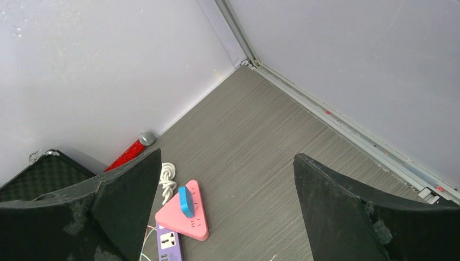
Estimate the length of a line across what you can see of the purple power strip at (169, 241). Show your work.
Real size ≈ 5.3 cm
Endpoints: (157, 242), (179, 241)
Size in the image = √((179 − 157)² + (242 − 241)²) = 22 px
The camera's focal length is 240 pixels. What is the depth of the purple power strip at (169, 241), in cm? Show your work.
Distance from the camera = focal length × real size ÷ size in the image = 240 × 5.3 ÷ 22 = 57.8 cm
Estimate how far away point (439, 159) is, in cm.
39.7
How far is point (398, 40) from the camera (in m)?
0.301
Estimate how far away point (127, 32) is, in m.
0.640
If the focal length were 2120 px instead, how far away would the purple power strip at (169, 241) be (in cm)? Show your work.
Distance from the camera = focal length × real size ÷ size in the image = 2120 × 5.3 ÷ 22 = 510.7 cm
